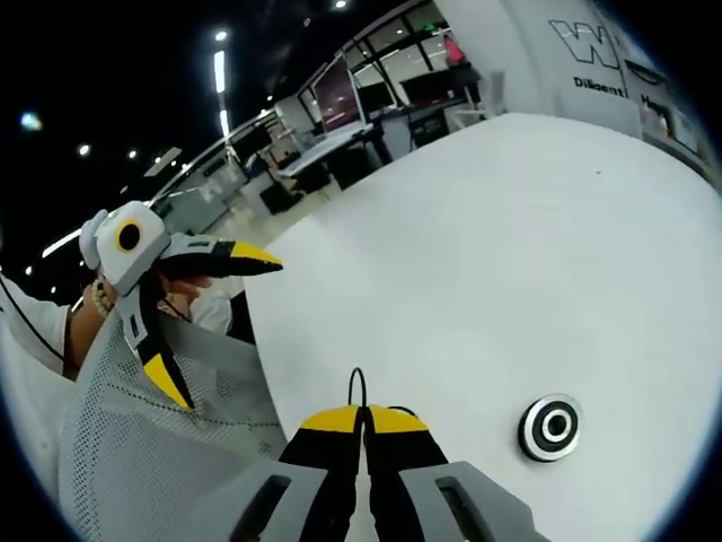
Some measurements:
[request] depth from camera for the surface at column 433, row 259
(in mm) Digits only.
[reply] 252
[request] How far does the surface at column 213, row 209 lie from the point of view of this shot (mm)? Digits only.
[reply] 4339
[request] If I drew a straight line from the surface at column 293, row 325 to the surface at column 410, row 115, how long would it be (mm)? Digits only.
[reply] 2051
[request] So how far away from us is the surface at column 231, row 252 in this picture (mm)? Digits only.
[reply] 184
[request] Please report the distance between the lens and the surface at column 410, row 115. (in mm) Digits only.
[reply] 1607
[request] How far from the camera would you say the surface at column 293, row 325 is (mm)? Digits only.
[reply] 270
